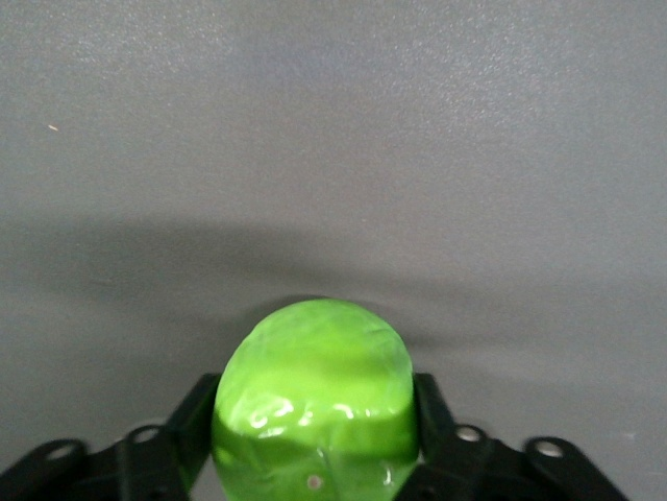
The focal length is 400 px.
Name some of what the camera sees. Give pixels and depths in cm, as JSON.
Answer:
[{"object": "apple", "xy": [315, 403], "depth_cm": 11.9}]

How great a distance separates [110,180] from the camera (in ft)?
0.533

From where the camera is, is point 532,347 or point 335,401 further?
point 532,347

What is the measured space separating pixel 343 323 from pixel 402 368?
0.025 m

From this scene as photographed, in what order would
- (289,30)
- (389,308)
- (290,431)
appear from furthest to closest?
(389,308)
(289,30)
(290,431)

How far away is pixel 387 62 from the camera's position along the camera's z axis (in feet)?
0.509

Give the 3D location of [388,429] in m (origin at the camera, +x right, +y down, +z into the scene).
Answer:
(0.016, 0.054, 0.121)

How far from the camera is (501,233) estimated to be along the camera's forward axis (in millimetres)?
170

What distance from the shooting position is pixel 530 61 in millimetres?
156

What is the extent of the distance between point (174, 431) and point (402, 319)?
10.0cm

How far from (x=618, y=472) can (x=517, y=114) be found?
179 mm

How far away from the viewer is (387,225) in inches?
6.62

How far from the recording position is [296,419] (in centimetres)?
11.7

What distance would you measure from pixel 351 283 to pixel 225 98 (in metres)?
0.090

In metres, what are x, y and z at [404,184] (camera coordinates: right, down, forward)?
(0.028, -0.028, 0.165)

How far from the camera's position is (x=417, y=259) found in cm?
17.1

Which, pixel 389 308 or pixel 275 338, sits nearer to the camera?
pixel 275 338

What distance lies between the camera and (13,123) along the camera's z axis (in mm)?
157
